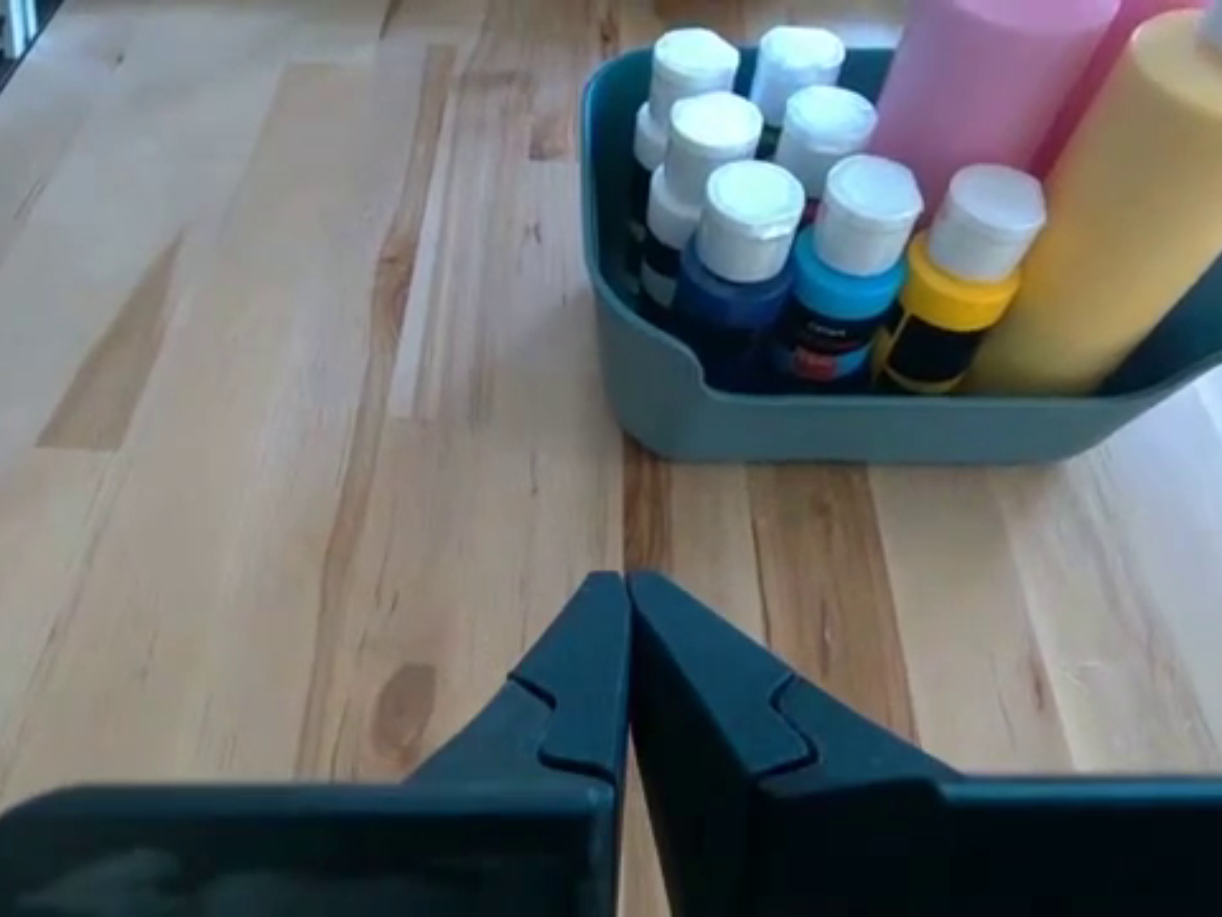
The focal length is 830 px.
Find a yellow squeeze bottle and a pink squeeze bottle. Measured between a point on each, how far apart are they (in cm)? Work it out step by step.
Yellow squeeze bottle: at (1167, 177), depth ~ 20.1 cm
Pink squeeze bottle: at (994, 92), depth ~ 22.1 cm
Difference across the image ~ 4.4 cm
Depth difference = 22.1 - 20.1 = 2.0 cm
Distance = sqrt(difference across the image**2 + depth difference**2) = sqrt(4.4**2 + 2.0**2) = 4.8 cm
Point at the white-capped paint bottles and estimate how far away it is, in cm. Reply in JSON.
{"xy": [747, 225], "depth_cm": 23.4}
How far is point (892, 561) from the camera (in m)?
0.275
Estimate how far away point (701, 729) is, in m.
0.069
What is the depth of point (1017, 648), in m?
0.259
